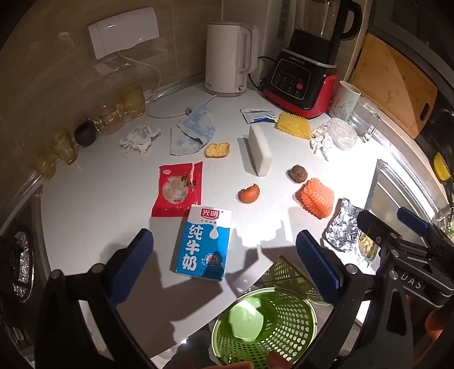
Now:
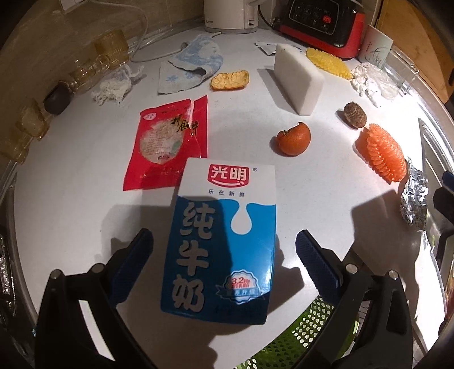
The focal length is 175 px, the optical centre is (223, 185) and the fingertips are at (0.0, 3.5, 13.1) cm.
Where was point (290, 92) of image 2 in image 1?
[254, 160]
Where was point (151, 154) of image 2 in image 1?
[169, 198]
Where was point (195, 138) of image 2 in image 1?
[194, 191]
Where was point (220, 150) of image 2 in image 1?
[208, 199]
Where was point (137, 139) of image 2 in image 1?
[160, 187]
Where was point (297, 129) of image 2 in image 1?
[251, 188]
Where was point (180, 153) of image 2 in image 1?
[186, 199]
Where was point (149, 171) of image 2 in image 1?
[169, 207]
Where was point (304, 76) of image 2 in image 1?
[260, 154]
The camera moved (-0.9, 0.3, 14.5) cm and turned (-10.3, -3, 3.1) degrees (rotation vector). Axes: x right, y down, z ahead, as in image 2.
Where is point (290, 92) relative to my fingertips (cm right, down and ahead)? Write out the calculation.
In image 1: (254, 160)
Lens distortion: too large to triangulate
Estimated depth ≈ 19.1 cm
Right of the camera ≈ 8.6 cm
Down from the camera ≈ -11.8 cm
From the fingertips = (right, down, depth) - fingertips = (8.6, -11.8, 19.1) - (0.0, 3.5, 13.1) = (8.6, -15.3, 6.0) cm
Between the fingers? no
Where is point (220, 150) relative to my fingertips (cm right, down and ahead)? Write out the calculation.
In image 1: (208, 199)
Lens distortion: too large to triangulate
Estimated depth ≈ 17.1 cm
Right of the camera = (x - centre x) · depth / focal length = (220 - 223) · 17.1 / 175 = -0.3 cm
Down from the camera = (y - centre y) · depth / focal length = (150 - 185) · 17.1 / 175 = -3.4 cm
From the fingertips = (right, down, depth) - fingertips = (-0.3, -3.4, 17.1) - (0.0, 3.5, 13.1) = (-0.3, -6.9, 4.0) cm
Between the fingers? no
